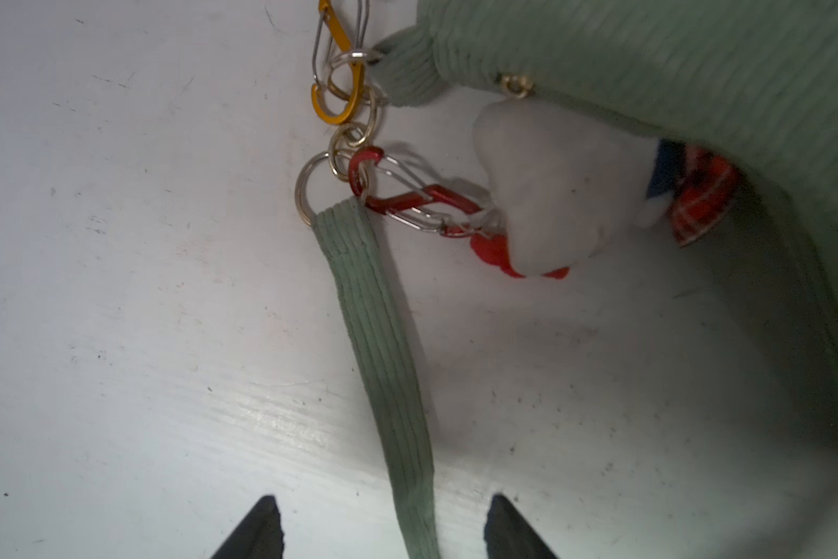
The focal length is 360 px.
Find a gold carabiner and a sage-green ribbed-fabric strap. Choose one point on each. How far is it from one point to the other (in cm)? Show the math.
Gold carabiner: at (328, 17), depth ≈ 13.2 cm
Sage-green ribbed-fabric strap: at (343, 230), depth ≈ 13.6 cm
Difference across the image ≈ 7.3 cm
Depth difference = 13.6 − 13.2 = 0.4 cm
Total distance = √(difference across the image² + depth difference²) = √(7.3² + 0.4²) = 7.3 cm
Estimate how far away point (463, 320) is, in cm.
13.9
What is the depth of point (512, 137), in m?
0.107
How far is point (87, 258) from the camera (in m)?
0.150
